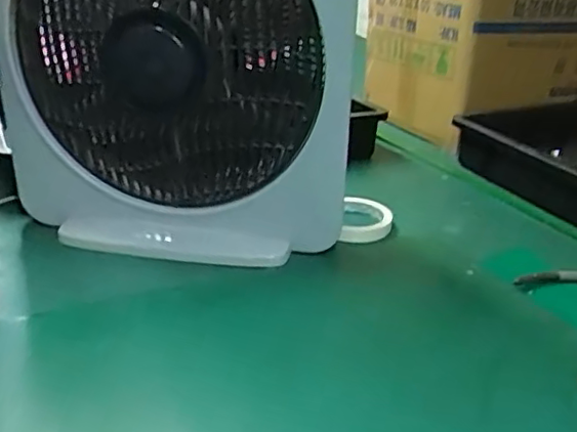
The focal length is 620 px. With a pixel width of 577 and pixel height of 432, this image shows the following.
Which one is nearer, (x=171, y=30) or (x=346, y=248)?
(x=171, y=30)

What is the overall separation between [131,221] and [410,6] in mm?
622

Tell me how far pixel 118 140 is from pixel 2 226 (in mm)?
185

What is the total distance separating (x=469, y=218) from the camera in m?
0.786

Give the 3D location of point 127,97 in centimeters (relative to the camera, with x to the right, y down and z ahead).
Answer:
(-16.2, -11.9, 63.6)

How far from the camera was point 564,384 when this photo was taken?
0.505m

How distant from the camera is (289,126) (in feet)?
2.142

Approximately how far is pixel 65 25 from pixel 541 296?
551mm

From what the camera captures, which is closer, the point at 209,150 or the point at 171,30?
the point at 171,30

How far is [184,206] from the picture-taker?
0.692 metres

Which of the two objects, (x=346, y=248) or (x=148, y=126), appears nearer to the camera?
(x=148, y=126)

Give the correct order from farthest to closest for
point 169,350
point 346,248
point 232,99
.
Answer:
point 346,248
point 232,99
point 169,350

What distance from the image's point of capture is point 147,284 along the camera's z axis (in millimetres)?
639

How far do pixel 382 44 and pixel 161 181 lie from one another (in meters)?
0.634

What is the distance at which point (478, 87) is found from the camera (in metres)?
1.109

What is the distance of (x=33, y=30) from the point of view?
63.9 cm

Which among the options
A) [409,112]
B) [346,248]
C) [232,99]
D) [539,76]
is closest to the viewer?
[232,99]

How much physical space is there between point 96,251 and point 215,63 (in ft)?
0.816

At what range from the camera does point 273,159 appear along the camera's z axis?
645 mm

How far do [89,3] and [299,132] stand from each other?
240 millimetres

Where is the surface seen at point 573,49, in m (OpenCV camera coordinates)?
(0.470, -0.275, 1.005)

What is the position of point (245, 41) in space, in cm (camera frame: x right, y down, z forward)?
(-4.0, -16.3, 58.4)

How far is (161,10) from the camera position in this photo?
0.578 metres
